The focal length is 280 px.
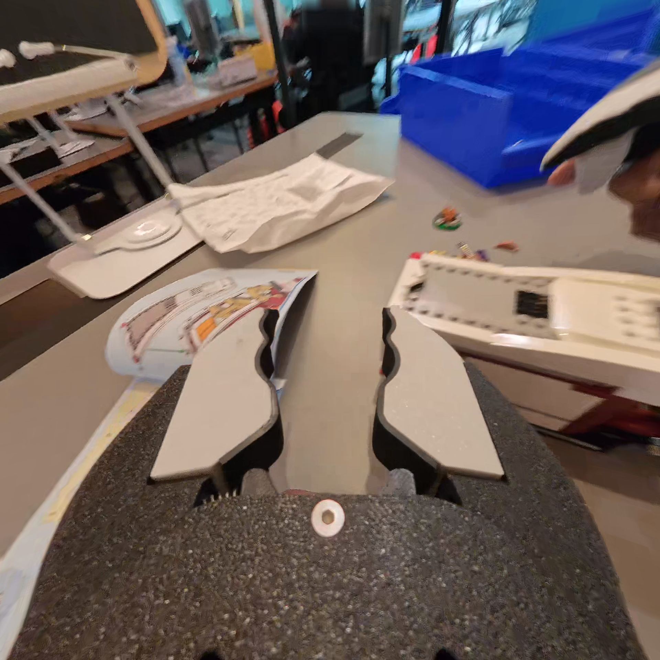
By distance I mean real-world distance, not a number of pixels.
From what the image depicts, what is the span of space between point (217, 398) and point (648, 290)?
20.6cm

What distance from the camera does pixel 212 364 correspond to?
0.090 m

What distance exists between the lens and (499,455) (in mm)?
64

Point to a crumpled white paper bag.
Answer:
[278, 207]

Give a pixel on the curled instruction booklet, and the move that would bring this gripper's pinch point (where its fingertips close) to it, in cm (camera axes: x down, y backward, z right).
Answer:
(200, 314), offset (-0.2, -6.4, -9.7)

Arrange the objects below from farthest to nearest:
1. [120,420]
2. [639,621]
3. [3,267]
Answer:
[3,267] > [120,420] > [639,621]

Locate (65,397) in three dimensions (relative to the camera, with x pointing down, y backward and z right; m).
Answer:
(0.056, -0.228, -0.218)

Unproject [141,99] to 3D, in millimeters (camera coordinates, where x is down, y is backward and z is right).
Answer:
(-1349, -1624, -1106)

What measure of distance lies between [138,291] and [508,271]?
35.4 centimetres

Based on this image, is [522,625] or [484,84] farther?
[484,84]

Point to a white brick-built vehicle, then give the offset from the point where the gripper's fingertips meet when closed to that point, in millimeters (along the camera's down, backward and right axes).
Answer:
(535, 314), offset (2, 1, 107)

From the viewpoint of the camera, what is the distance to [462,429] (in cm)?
7.0

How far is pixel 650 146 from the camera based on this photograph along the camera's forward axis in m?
0.186

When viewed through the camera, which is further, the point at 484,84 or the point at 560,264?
the point at 484,84

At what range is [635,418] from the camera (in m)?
0.147

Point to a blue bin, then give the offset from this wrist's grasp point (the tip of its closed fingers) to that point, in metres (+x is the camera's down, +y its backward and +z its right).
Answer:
[500, 114], offset (-0.235, -0.170, 0.194)

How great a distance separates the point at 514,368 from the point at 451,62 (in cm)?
60.9

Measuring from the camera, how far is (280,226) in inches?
12.79

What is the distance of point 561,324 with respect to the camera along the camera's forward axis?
0.135m

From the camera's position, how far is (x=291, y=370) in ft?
0.740

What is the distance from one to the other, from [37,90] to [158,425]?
0.415 meters

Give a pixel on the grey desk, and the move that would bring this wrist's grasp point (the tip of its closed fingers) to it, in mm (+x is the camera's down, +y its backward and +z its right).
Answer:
(332,410), offset (68, -56, 2)
